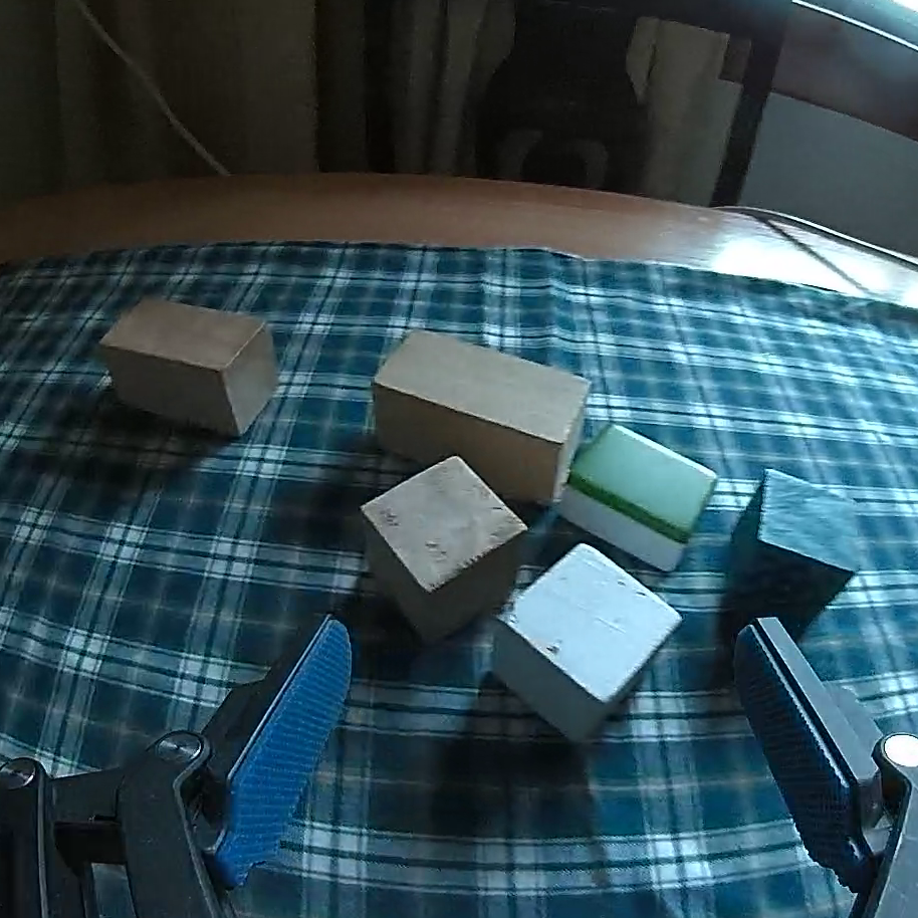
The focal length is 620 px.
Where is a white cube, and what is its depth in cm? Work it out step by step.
Position in the image: (589, 650)
Endpoints: (518, 594), (633, 682)
Span in pixels = sqrt((633 - 518)^2 + (682 - 594)^2) = 145 px
True span: about 3.1 cm
Depth = focal length * true span / span in pixels = 620 * 3.1 / 145 = 13.3 cm
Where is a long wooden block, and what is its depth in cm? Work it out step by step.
Position in the image: (478, 414)
Endpoints: (373, 376), (575, 451)
Span in pixels = sqrt((575 - 373)^2 + (451 - 376)^2) = 215 px
True span: about 6.3 cm
Depth = focal length * true span / span in pixels = 620 * 6.3 / 215 = 18.2 cm
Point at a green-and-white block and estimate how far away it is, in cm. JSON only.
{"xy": [639, 494], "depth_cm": 17.0}
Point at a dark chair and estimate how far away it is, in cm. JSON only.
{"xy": [568, 57], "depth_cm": 49.2}
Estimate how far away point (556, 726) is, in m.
0.14
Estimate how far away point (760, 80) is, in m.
0.47
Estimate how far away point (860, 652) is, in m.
0.16
